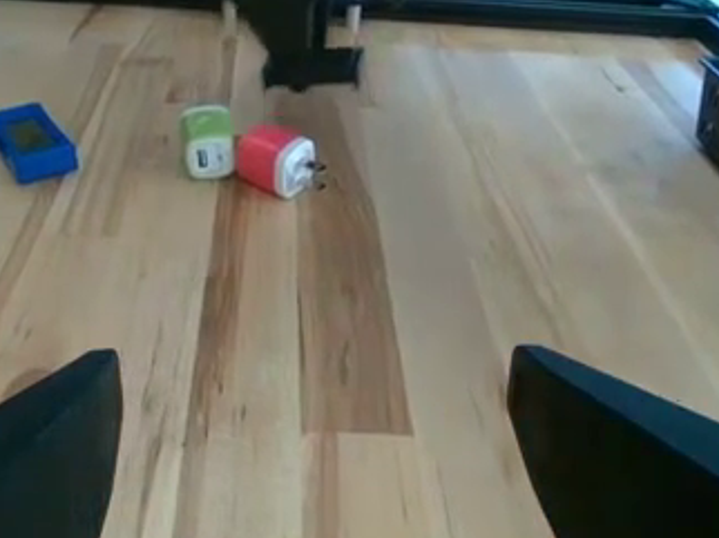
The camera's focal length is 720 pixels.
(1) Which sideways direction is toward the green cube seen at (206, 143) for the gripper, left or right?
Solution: Left
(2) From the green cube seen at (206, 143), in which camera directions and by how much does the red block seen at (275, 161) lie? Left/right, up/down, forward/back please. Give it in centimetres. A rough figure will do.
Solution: Right by 4 centimeters, down by 1 centimeter and back by 1 centimeter
